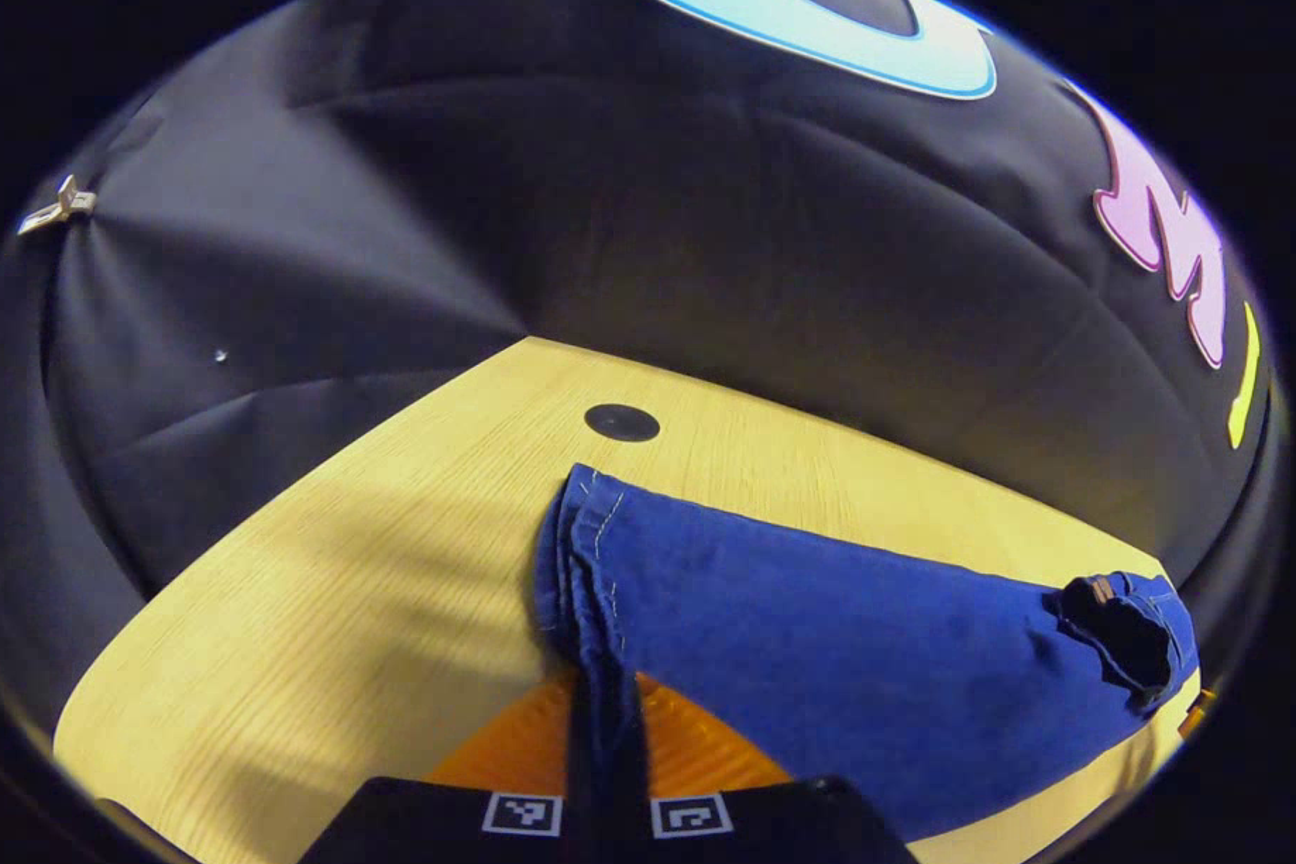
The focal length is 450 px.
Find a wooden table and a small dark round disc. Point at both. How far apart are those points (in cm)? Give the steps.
Wooden table: pixel (318, 608), depth ≈ 15.1 cm
Small dark round disc: pixel (621, 420), depth ≈ 32.5 cm
Gap across the image ≈ 16.8 cm
Depth gap = 32.5 - 15.1 = 17.4 cm
Distance = √(gap across the image² + depth gap²) = √(16.8² + 17.4²) = 24.2 cm
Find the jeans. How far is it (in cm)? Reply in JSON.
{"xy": [841, 637], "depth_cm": 17.8}
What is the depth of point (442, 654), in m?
0.150
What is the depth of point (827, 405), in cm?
36.8
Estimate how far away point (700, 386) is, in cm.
39.4
